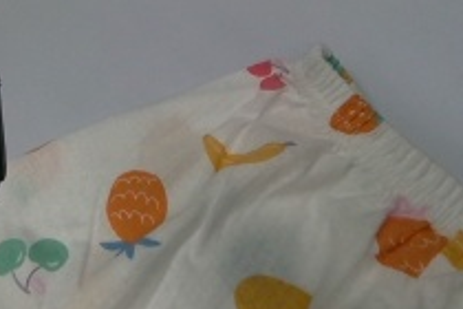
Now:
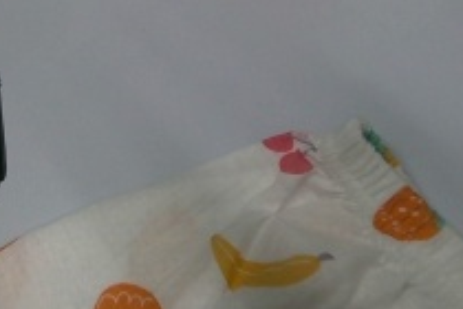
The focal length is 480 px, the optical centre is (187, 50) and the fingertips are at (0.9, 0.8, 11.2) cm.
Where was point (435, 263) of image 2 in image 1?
[374, 148]
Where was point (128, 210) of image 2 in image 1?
[139, 120]
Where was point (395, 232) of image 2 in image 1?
[346, 129]
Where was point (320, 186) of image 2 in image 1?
[291, 99]
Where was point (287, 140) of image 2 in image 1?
[267, 67]
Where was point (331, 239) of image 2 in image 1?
[297, 135]
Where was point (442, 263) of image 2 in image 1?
[379, 148]
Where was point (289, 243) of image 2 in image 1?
[264, 139]
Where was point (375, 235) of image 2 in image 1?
[331, 132]
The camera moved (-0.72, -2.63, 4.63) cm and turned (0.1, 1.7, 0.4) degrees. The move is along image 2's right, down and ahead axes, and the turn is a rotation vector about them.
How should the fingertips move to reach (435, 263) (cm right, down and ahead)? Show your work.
In image 1: (374, 148)
Lens distortion: small
With the camera's turn undone = (374, 148) rotated by (-0.1, -1.7, -0.4) degrees = (359, 147)
Shift in y = 147 - 263 = -116 px
Pixels from centre = 147 - 50 = 97 px
Depth = (focal length · move down - pixels from centre · move ahead) / shift = (480 · (-2.63) - 97 · 4.63) / (-116) = (-1262.4 - 449.11) / (-116) = -1711.51 / (-116) = 14.8 cm
Right of the camera = (x - centre x) · depth / focal length = (435 - 187) · 14.8 / 480 = 7.6 cm
Down from the camera = (y - centre y) · depth / focal length = (263 - 50) · 14.8 / 480 = 6.6 cm
Offset = (right, down, depth) - fingertips = (7.6, 6.6, 14.8) - (0.9, 0.8, 11.2) = (6.7, 5.8, 3.6) cm
Between the fingers? no
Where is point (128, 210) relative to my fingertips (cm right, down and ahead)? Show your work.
In image 1: (139, 120)
Lens distortion: small
With the camera's turn undone = (139, 120) rotated by (-0.1, -1.7, -0.4) degrees = (125, 121)
Shift in y = 121 - 210 = -89 px
Pixels from centre = 121 - 50 = 71 px
Depth = (focal length · move down - pixels from centre · move ahead) / shift = (480 · (-2.63) - 71 · 4.63) / (-89) = (-1262.4 - 328.73) / (-89) = -1591.13 / (-89) = 17.9 cm
Right of the camera = (x - centre x) · depth / focal length = (128 - 187) · 17.9 / 480 = -2.2 cm
Down from the camera = (y - centre y) · depth / focal length = (210 - 50) · 17.9 / 480 = 6.0 cm
Offset = (right, down, depth) - fingertips = (-2.2, 6.0, 17.9) - (0.9, 0.8, 11.2) = (-3.1, 5.2, 6.7) cm
Between the fingers? no
